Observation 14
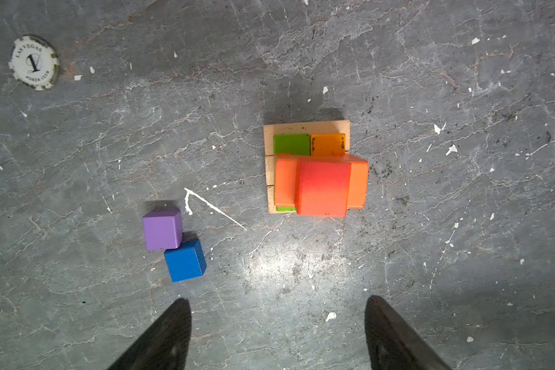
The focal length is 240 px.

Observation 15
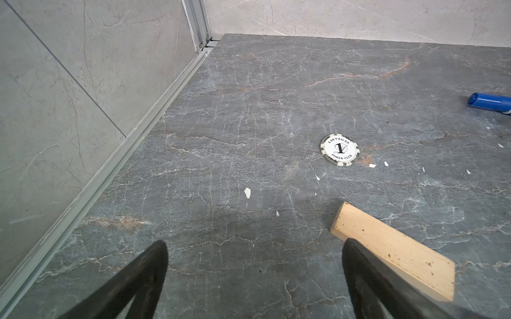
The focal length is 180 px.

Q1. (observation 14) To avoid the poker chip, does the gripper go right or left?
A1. Right.

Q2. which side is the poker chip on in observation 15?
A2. Right.

